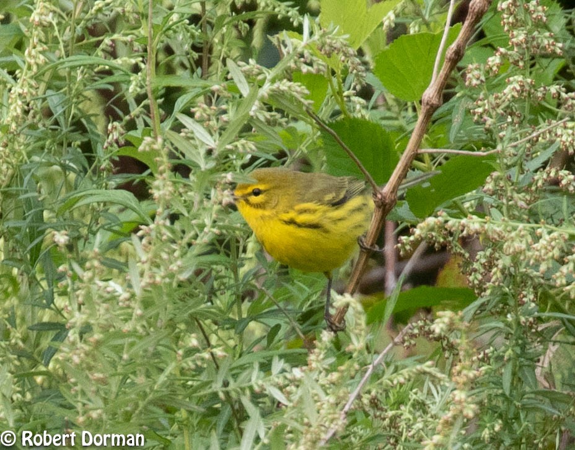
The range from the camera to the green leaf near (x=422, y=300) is 72 cm.
